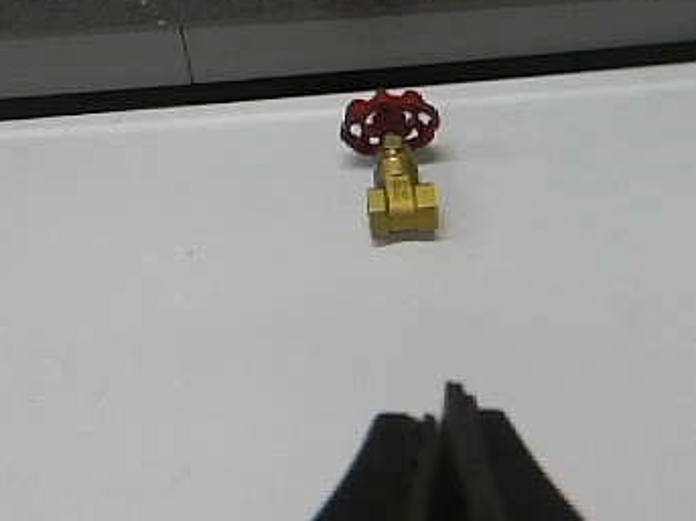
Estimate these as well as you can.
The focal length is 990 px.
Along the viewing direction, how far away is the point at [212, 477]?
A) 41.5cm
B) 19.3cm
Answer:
A
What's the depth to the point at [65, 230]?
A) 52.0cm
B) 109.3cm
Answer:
A
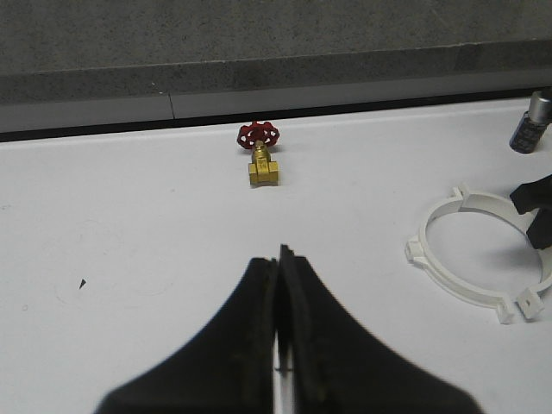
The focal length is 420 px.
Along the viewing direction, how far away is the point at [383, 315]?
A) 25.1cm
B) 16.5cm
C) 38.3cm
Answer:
C
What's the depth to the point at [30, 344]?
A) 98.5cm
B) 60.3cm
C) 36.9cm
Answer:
C
